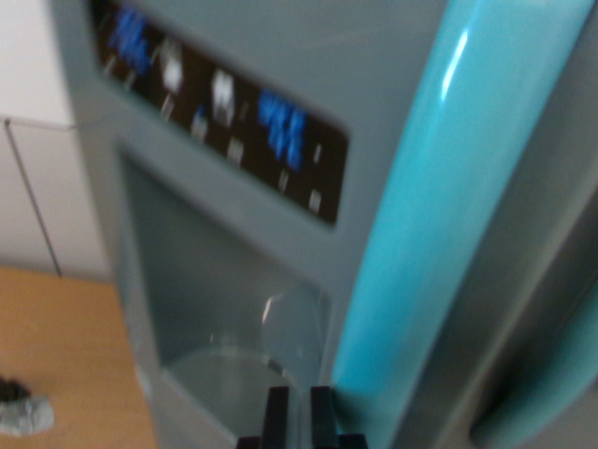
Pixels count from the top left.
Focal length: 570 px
Estimate the true distance between the surface at column 48, row 281 and the surface at column 14, row 383. Answer: They're about 5.5 inches apart.
So how far away from us is the surface at column 3, row 222 in this picture? Answer: About 23.9 inches from the camera.
Please give distance of the surface at column 3, row 222 from the surface at column 68, row 252. Answer: Looks like 2.8 inches.
From where the camera is, is the surface at column 48, row 281 the more distant one compared to the surface at column 14, row 383? Answer: Yes.
The surface at column 61, row 165 is how far from the surface at column 134, row 419? Answer: About 9.7 inches.
